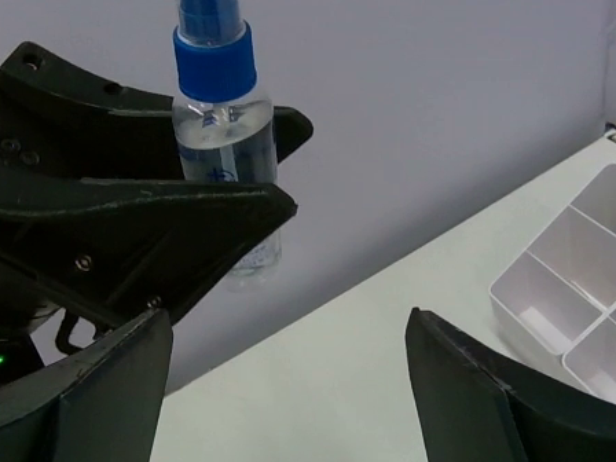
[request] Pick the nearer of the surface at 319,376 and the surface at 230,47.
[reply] The surface at 230,47.
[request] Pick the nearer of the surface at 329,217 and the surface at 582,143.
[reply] The surface at 329,217.
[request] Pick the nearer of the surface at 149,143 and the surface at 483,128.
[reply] The surface at 149,143.
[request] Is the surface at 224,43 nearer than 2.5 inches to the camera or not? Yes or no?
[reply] No.
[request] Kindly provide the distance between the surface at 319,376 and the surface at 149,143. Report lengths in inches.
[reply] 17.4 inches.
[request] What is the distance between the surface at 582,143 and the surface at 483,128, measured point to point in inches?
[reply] 7.1 inches.
